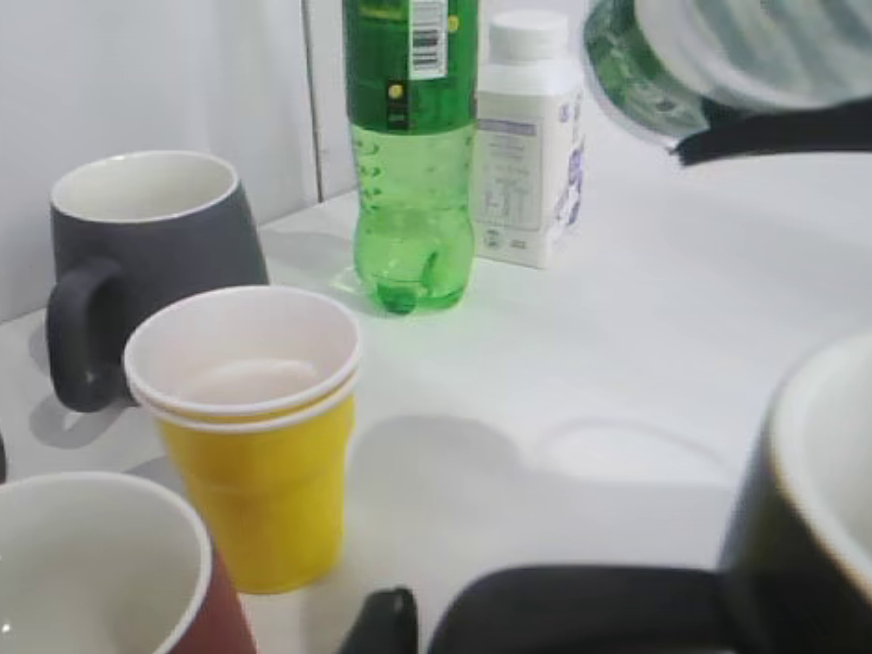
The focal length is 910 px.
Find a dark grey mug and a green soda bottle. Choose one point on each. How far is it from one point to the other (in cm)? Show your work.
Dark grey mug: at (151, 227), depth ≈ 35.5 cm
Green soda bottle: at (408, 47), depth ≈ 37.6 cm
Difference across the image ≈ 12.6 cm
Depth difference = 37.6 − 35.5 = 2.1 cm
Total distance = √(difference across the image² + depth difference²) = √(12.6² + 2.1²) = 12.8 cm
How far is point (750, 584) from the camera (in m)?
0.087
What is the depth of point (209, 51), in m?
0.499
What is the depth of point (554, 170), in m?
0.466
